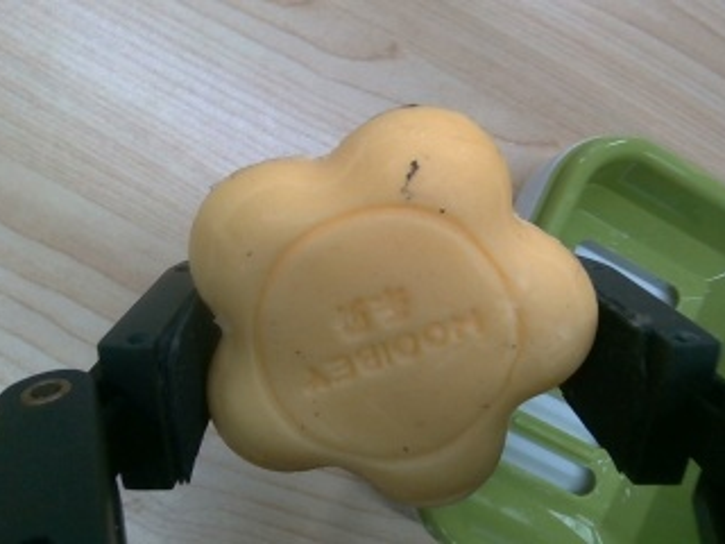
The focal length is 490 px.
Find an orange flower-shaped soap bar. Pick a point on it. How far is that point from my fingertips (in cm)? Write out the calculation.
Where the fingertips would meet: pixel (396, 300), depth ≈ 11.2 cm
Orange flower-shaped soap bar: pixel (402, 304), depth ≈ 6.4 cm
Forward = object depth - fingertip depth = 6.4 - 11.2 = -4.8 cm
Right of the fingertips ≈ -0.3 cm
Down from the fingertips ≈ -0.2 cm
Straight-line distance = sqrt(forward^2 + right^2 + down^2) = sqrt((-4.8)^2 + (-0.3)^2 + (-0.2)^2) = 4.8 cm
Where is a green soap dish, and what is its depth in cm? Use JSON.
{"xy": [619, 198], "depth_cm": 16.3}
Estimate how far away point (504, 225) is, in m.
0.065
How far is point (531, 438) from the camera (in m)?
0.167
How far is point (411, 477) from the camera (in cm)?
7.1
